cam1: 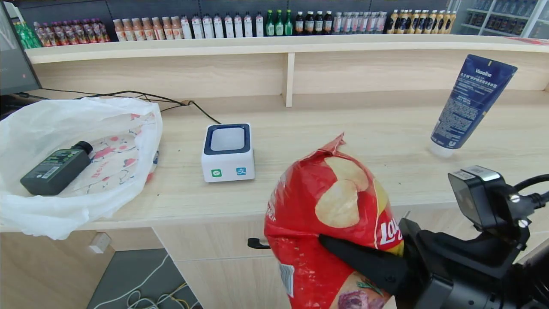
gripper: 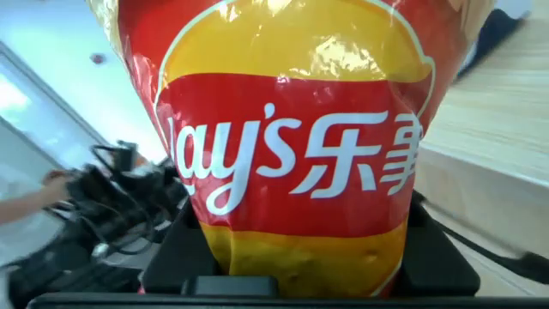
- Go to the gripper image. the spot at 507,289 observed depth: 266 millimeters.
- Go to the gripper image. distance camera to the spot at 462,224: 251 millimeters.
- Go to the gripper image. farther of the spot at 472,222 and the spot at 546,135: The spot at 472,222.
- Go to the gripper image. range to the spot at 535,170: 168 millimeters.
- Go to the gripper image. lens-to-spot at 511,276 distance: 243 millimeters.
